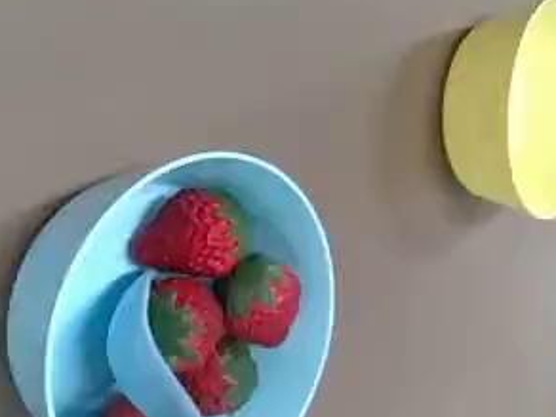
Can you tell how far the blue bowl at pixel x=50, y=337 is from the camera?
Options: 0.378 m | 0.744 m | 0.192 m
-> 0.192 m
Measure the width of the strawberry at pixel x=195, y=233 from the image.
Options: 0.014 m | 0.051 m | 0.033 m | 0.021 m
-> 0.033 m
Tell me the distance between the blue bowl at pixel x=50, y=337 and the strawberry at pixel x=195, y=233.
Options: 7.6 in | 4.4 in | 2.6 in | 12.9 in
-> 2.6 in
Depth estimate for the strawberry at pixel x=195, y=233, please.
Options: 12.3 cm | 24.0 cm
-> 24.0 cm
